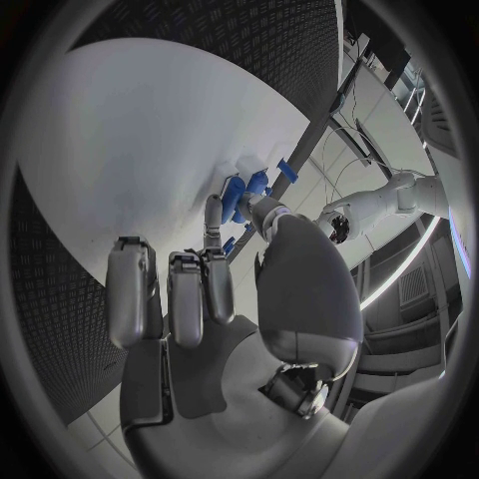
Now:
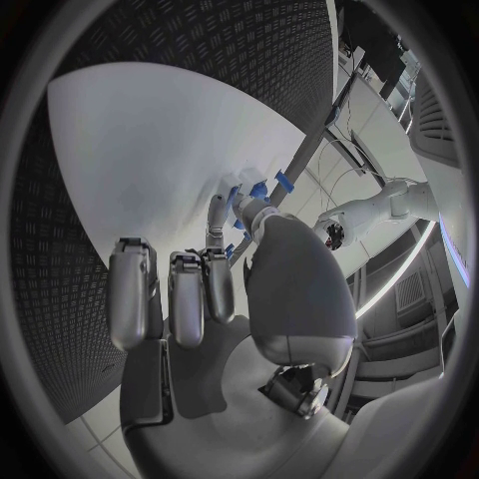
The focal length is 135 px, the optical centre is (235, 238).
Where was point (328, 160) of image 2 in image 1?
[333, 149]
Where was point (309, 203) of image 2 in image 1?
[313, 193]
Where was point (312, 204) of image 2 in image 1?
[316, 194]
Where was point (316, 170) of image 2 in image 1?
[320, 159]
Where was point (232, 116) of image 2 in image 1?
[222, 94]
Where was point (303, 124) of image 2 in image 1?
[308, 109]
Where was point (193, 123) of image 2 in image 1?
[172, 103]
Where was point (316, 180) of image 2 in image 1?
[320, 169]
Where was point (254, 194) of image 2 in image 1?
[254, 184]
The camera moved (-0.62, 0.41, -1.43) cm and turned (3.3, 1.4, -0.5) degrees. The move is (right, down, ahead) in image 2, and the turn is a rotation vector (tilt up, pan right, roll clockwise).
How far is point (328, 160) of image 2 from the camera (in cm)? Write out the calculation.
Same point in image 1: (333, 149)
Lens distortion: too large to triangulate
Depth ~ 104.1 cm
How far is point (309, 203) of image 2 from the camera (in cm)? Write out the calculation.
Same point in image 1: (313, 193)
Lens distortion: too large to triangulate
Depth ~ 128.9 cm
